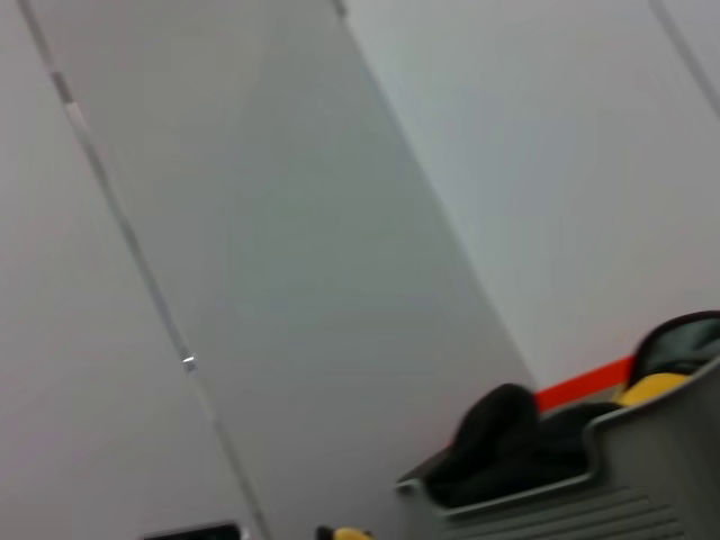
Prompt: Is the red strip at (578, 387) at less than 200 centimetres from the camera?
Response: Yes

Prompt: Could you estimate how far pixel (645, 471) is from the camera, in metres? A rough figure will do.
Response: 0.49 metres

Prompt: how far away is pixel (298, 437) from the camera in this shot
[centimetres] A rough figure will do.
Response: 81 centimetres

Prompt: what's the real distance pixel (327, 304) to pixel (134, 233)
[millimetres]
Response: 253 millimetres

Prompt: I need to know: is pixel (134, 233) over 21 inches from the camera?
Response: Yes

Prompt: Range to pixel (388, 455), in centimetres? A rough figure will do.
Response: 84 centimetres

